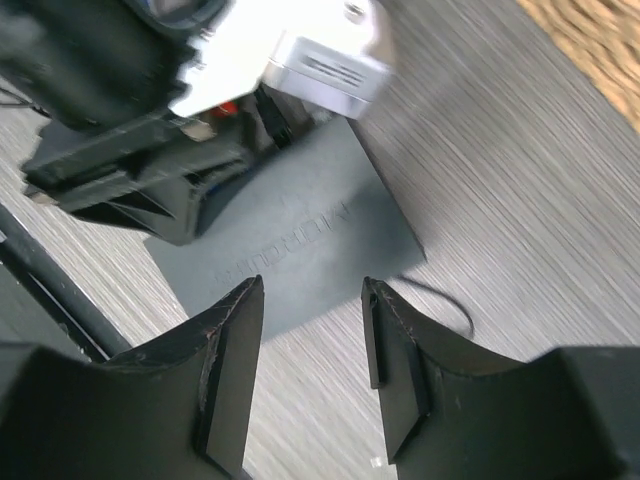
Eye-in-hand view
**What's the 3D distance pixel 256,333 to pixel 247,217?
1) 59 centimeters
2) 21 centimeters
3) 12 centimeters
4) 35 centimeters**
3)

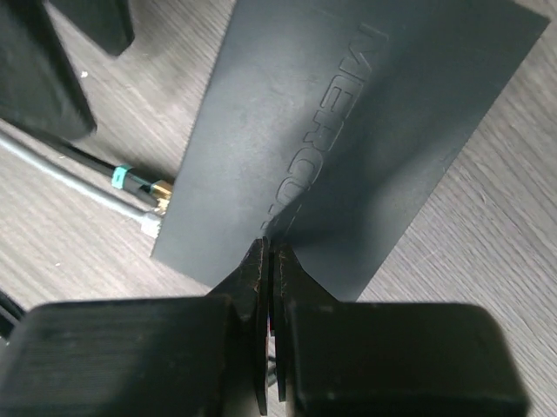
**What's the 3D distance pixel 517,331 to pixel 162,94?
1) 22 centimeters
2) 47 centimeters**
1)

